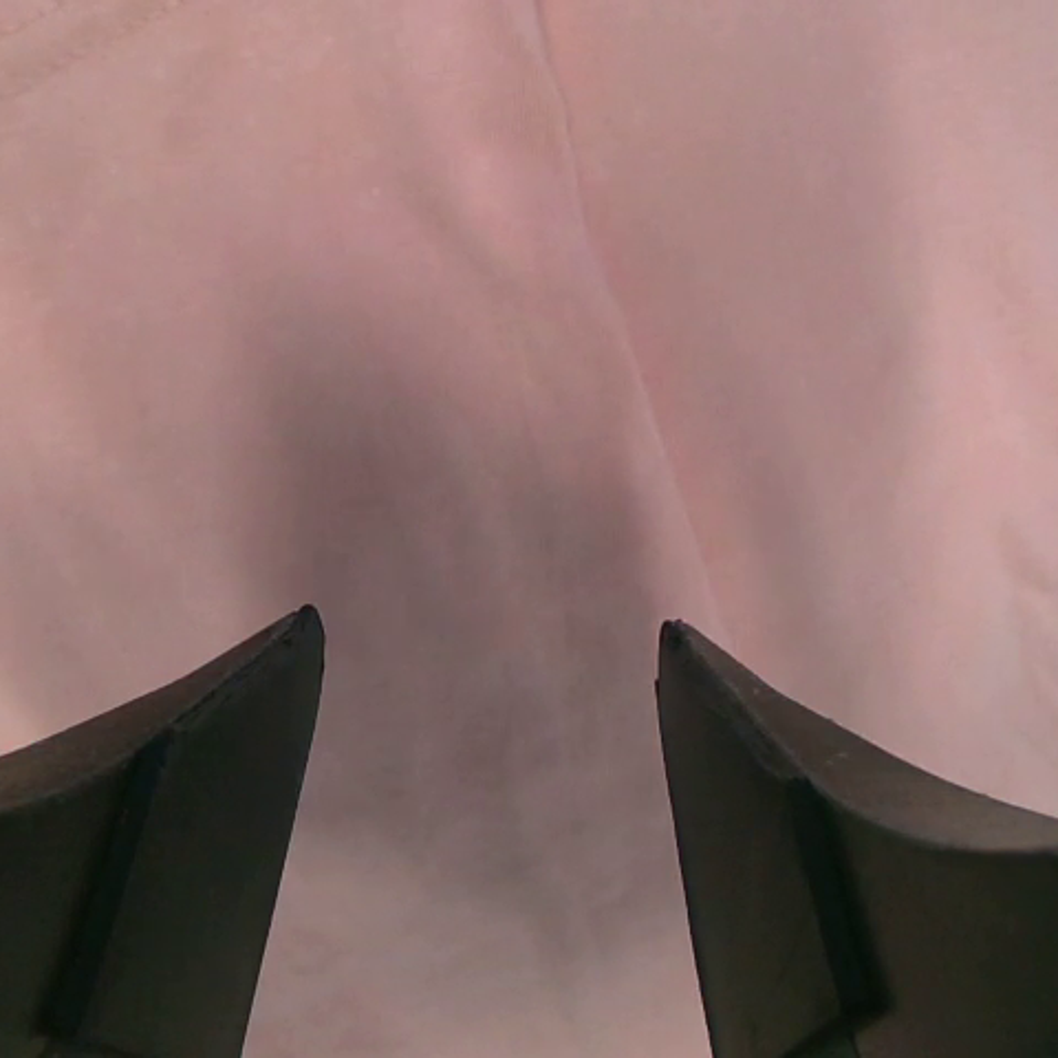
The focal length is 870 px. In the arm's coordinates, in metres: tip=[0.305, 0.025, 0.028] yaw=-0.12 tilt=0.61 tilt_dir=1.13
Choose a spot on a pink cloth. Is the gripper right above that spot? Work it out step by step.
Pink cloth: pixel (516, 331)
Going straight down, the gripper lands at: (471, 597)
Gap right in the image ≈ 0.008 m
Gap up in the image ≈ 0.049 m
Image right, in the arm's axes = (cos(yaw), sin(yaw)) = (cos(-0.12), sin(-0.12)) = (0.993, -0.120)
Image up, in the arm's axes = (-sin(yaw), cos(yaw)) = (0.120, 0.993)
Move = gap right × image right + gap up × image up = 0.008 × (0.993, -0.120) + 0.049 × (0.120, 0.993) = (0.014, 0.048) m
Target = tip + move = (0.305, 0.025) + (0.014, 0.048) = (0.319, 0.073) m
Length of the move = √(0.014² + 0.048²) = 0.050 m
Lined up (within 0.02 m)? 0.050 ≥ 0.02, so no
